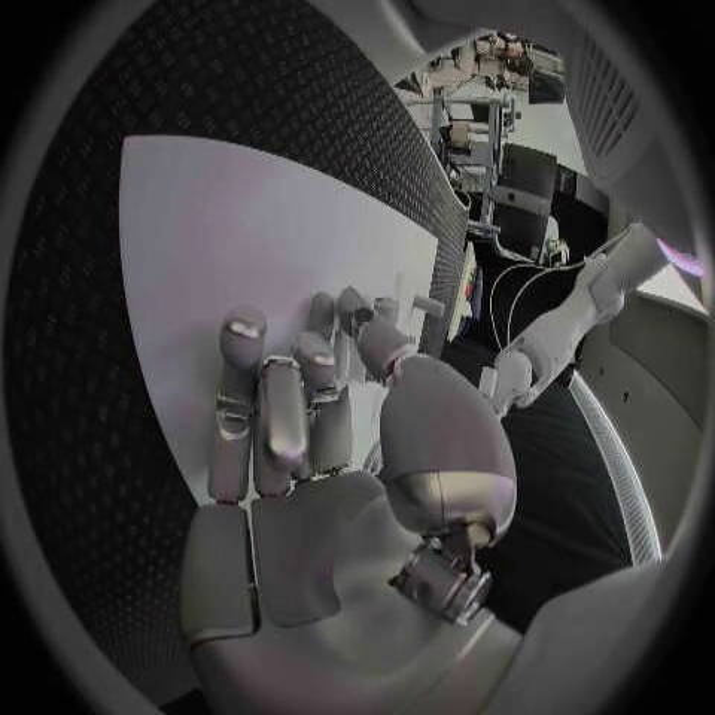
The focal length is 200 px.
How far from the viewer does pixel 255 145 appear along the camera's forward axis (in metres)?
0.07

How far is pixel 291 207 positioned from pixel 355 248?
0.203 ft

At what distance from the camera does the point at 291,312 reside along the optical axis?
115 millimetres

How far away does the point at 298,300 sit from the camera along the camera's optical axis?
0.383 feet

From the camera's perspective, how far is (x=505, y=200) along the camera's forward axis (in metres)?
0.76

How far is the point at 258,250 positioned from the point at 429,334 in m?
0.41

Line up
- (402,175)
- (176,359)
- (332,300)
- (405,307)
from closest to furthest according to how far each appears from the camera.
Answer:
1. (176,359)
2. (332,300)
3. (402,175)
4. (405,307)

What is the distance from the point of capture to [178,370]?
0.07 meters

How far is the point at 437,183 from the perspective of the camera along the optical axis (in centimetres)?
25.6

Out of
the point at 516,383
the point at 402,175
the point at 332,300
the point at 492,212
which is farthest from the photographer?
the point at 492,212

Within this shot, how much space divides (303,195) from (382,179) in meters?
0.09

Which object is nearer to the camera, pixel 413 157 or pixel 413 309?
pixel 413 157

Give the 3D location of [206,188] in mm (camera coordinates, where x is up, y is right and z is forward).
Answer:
(55, -59, 57)

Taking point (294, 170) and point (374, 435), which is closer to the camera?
point (294, 170)

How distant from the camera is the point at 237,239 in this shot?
7.6 cm

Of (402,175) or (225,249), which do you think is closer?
(225,249)

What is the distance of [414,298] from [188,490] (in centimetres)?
28.6

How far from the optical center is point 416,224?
223 millimetres

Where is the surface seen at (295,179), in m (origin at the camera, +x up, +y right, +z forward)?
(0.076, -0.030, 0.089)

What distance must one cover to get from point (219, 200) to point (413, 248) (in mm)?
219

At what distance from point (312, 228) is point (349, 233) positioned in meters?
0.04

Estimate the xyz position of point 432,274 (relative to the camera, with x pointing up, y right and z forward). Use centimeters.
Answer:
(11.9, 14.7, 33.6)

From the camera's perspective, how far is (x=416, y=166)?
18.8cm
